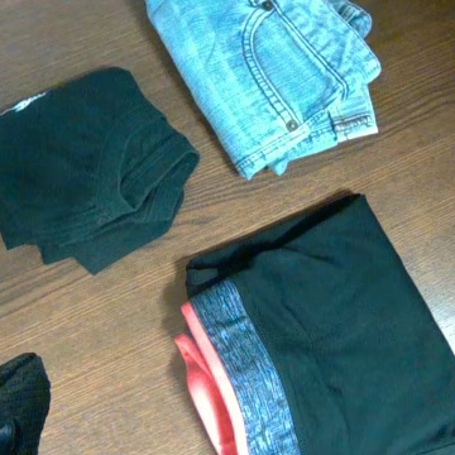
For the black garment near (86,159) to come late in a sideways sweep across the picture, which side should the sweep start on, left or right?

right

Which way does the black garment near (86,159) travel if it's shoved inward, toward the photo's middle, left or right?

right

